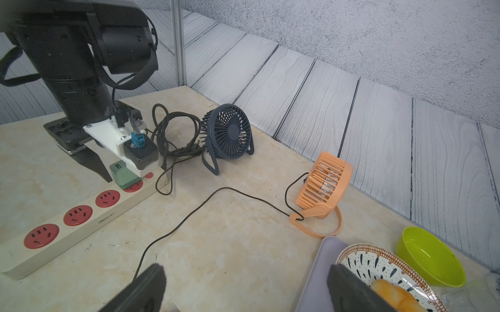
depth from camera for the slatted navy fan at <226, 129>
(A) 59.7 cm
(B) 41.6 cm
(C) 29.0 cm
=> B
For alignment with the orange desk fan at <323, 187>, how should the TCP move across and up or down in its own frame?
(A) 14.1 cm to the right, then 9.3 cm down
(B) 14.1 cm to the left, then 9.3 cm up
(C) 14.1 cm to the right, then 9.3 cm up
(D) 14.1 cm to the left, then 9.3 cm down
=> A
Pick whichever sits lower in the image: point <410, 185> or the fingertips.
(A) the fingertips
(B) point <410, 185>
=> A
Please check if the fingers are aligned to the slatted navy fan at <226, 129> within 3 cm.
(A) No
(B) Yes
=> A
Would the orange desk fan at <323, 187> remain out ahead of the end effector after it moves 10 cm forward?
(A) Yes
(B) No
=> A
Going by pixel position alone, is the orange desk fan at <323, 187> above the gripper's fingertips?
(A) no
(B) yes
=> B
